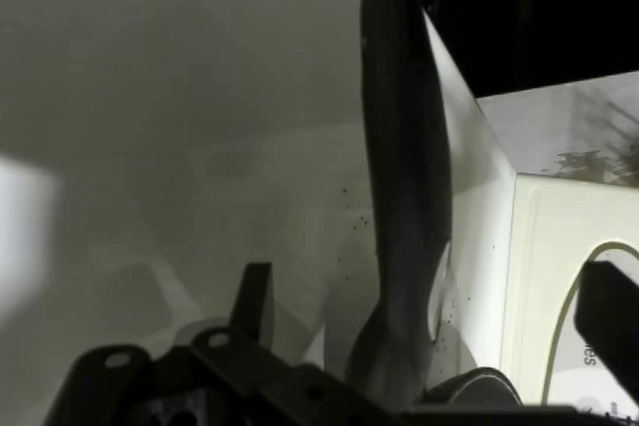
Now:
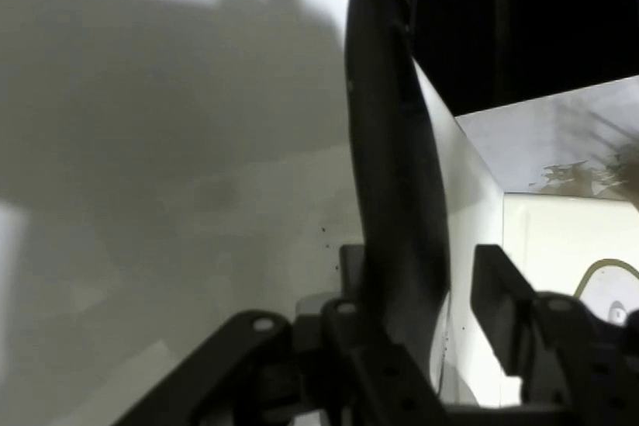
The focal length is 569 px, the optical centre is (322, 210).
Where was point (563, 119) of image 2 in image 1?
[580, 107]
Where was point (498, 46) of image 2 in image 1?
[520, 31]
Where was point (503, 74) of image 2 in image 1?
[524, 61]
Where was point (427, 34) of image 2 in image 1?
[450, 15]
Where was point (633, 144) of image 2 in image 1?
out of view
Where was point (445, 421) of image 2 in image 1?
on the gripper
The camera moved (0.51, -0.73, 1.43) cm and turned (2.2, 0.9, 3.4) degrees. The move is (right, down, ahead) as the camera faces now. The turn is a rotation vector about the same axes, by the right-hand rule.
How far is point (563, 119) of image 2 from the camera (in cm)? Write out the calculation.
Match in image 1: (580, 107)
Lens distortion: small
Without the rotation = (580, 107) rotated by (-2.2, -0.9, -3.4) degrees = (562, 115)
Parallax in y = 115 - 119 = -4 px, too small to triangulate
Estimated depth ≈ 75.6 cm
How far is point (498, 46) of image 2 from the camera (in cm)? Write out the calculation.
Match in image 1: (520, 31)
Lens distortion: small
Without the rotation = (520, 31) rotated by (-2.2, -0.9, -3.4) degrees = (498, 45)
Parallax in y = 45 - 46 = -1 px, too small to triangulate
Estimated depth ≈ 267.1 cm
